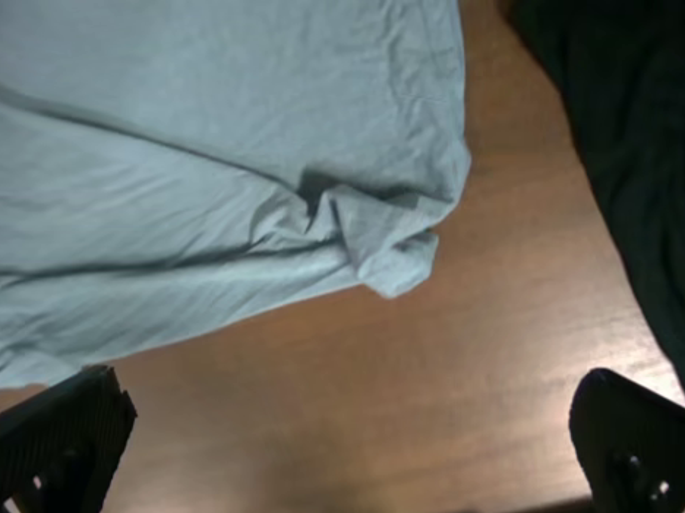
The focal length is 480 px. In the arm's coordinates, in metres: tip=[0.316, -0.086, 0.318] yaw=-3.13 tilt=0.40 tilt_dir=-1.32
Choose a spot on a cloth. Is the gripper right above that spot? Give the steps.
Cloth: pixel (174, 162)
Spot straight below the gripper: (387, 290)
Error right in the picture ≈ -0.192 m
Error up in the picture ≈ 0.111 m
Picture right, in the arm's axes = (cos(yaw), sin(yaw)) = (cos(-3.13), sin(-3.13)) = (-1.000, -0.012)
Picture up, in the arm's axes = (-sin(yaw), cos(yaw)) = (0.012, -1.000)
Move = error right · picture right + error up · picture up = -0.192 · (-1.000, -0.012) + 0.111 · (0.012, -1.000) = (0.193, -0.109) m
Target = tip + move = (0.316, -0.086) + (0.193, -0.109) = (0.509, -0.195) m
Length of the move = √(0.193² + (-0.109)²) = 0.222 m
Lined up (within 0.02 m)? 0.222 ≥ 0.02, so no
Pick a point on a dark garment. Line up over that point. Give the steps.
Dark garment: pixel (679, 72)
Spot straight below the gripper: (387, 290)
Error right in the picture ≈ 0.223 m
Error up in the picture ≈ 0.170 m
Picture right, in the arm's axes = (cos(yaw), sin(yaw)) = (cos(-3.13), sin(-3.13)) = (-1.000, -0.012)
Picture up, in the arm's axes = (-sin(yaw), cos(yaw)) = (0.012, -1.000)
Move = error right · picture right + error up · picture up = 0.223 · (-1.000, -0.012) + 0.170 · (0.012, -1.000) = (-0.221, -0.173) m
Target = tip + move = (0.316, -0.086) + (-0.221, -0.173) = (0.095, -0.259) m
Length of the move = √((-0.221)² + (-0.173)²) = 0.281 m
Lined up to begin with (within 0.02 m)? 0.281 ≥ 0.02, so no
